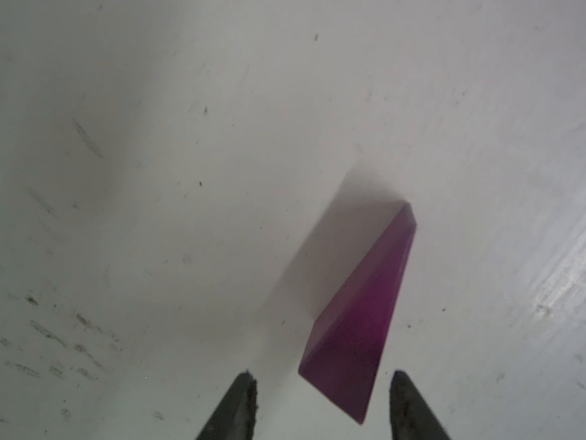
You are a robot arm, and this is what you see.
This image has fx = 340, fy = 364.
How far does the spot at column 13, row 104 lie from the point of view of this shot? Reply in plain English.
Roughly 149 mm from the viewpoint.
Let me know the depth of the spot at column 266, row 38. Reply in plain English.
Its depth is about 115 mm.
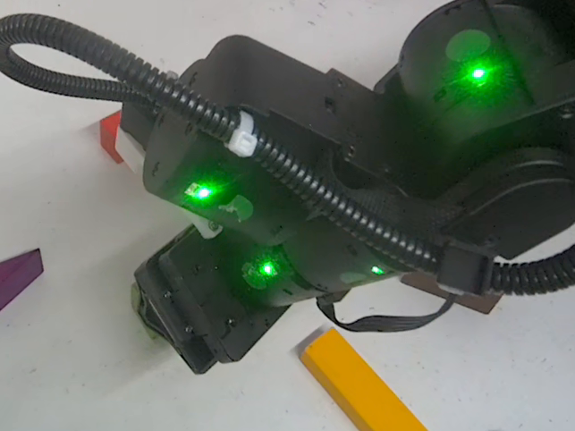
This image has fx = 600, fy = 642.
How far does the spot at column 460, row 93 lie from the point of view of this shot? Reply in plain English.
Roughly 226 mm from the viewpoint.
Let me know the depth of the spot at column 316, row 425. Reply in plain English.
Its depth is about 421 mm.
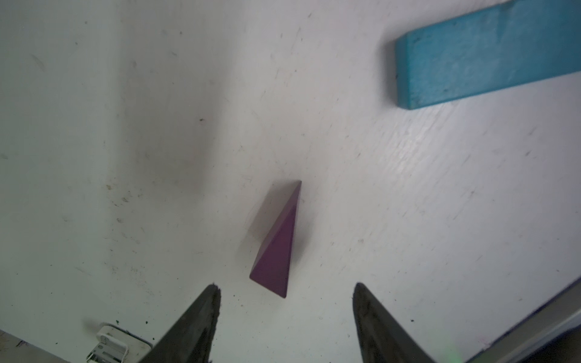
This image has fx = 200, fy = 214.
How far does the spot at column 115, row 242 lie from the point of view of this shot? Reply in plain English.
Roughly 175 mm from the viewpoint.
Let me know the depth of the spot at column 458, row 195. Reply in plain English.
Its depth is about 115 mm.
